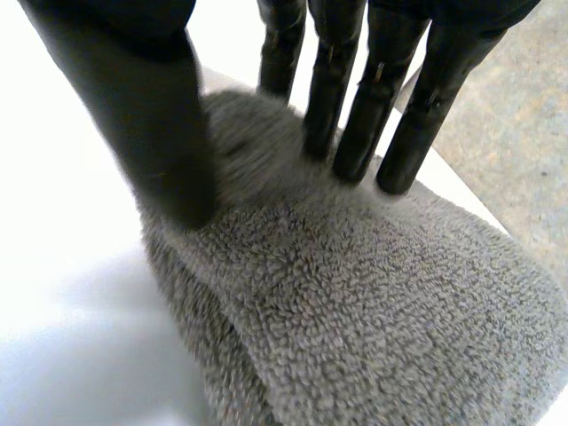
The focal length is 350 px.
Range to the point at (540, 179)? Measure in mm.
~558 millimetres
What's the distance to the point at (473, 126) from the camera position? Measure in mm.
~665 millimetres
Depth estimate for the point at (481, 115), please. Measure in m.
~0.656 metres
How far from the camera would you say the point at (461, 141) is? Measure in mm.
~679 millimetres
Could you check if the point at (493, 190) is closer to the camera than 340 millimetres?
nope
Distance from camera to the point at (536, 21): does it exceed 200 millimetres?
yep
